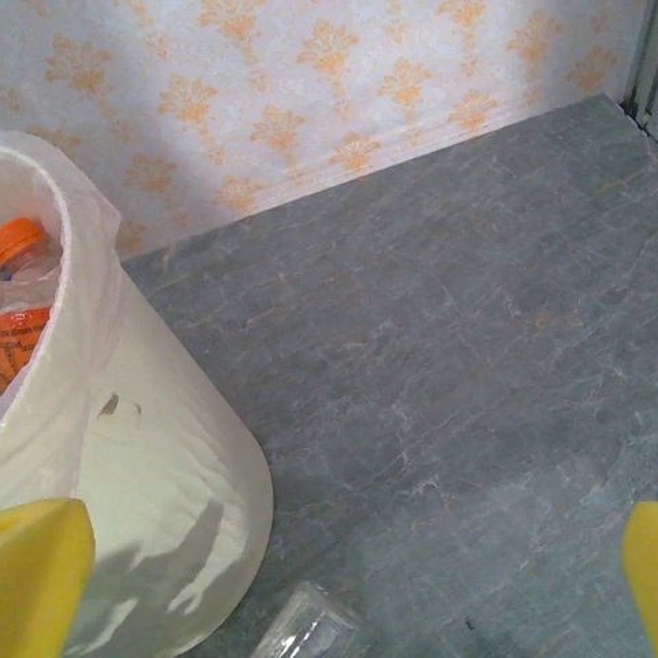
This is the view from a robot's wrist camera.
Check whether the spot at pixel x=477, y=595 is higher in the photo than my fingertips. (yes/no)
No.

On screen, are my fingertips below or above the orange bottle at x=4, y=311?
Below.

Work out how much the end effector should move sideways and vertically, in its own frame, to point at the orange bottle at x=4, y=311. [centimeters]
14.8 cm to the left, 2.0 cm down.

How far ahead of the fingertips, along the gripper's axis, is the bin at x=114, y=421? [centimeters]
12.3 cm.

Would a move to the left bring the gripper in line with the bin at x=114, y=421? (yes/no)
Yes.

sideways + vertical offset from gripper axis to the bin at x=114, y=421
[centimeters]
10.6 cm to the left, 6.8 cm down.

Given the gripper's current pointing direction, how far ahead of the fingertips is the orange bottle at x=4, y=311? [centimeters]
13.4 cm.

